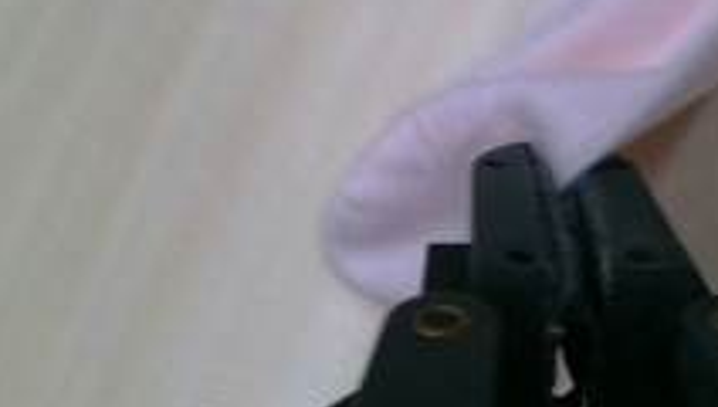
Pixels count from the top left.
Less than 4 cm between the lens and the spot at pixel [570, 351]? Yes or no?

No.

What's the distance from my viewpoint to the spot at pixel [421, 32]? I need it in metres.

0.160 m from the camera.

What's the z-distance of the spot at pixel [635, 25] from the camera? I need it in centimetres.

11.8 cm or so.

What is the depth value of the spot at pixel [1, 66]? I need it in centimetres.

About 22.0 cm from the camera.

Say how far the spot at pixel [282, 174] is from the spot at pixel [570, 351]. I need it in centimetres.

9.6 cm

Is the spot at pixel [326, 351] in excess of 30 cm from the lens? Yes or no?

No.

